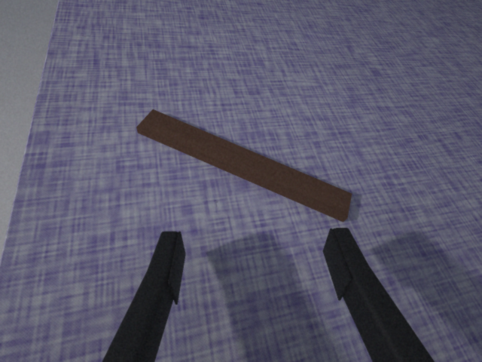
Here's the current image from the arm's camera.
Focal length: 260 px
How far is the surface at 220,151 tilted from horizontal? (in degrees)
0°
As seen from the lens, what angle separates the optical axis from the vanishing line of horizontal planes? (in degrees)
57°
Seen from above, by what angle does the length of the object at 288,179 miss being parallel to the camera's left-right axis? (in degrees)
22°
